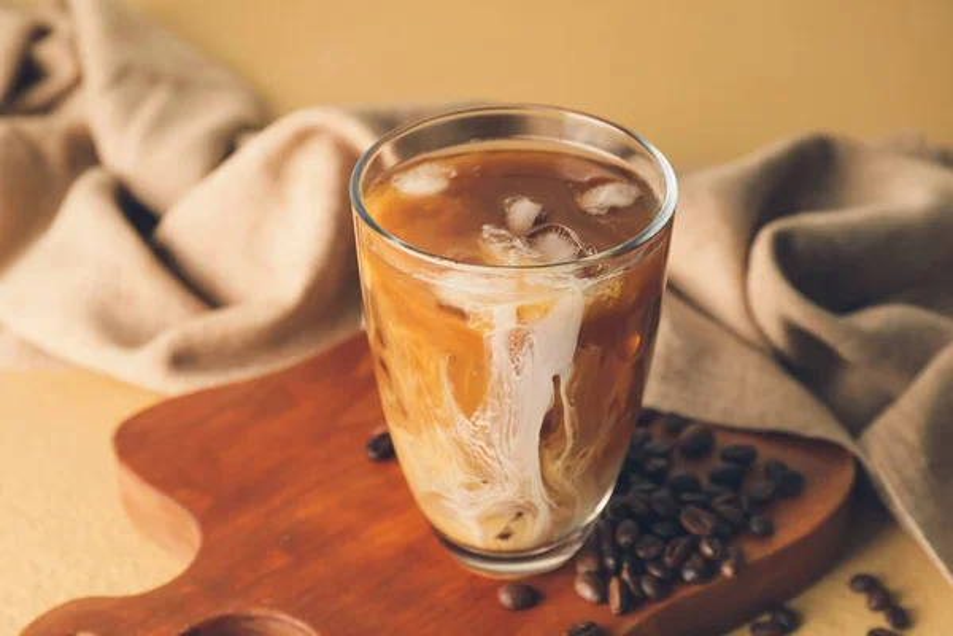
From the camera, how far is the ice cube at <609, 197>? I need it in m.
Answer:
approximately 0.506 metres
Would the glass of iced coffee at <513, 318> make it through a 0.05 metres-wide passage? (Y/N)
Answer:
N
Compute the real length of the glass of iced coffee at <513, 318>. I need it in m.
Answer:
approximately 0.129 metres
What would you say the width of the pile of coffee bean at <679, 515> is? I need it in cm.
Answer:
approximately 7.1 centimetres
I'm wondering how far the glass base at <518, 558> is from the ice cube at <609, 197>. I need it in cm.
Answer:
approximately 11.4 centimetres
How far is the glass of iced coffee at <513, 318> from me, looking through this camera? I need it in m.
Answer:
approximately 0.473 metres
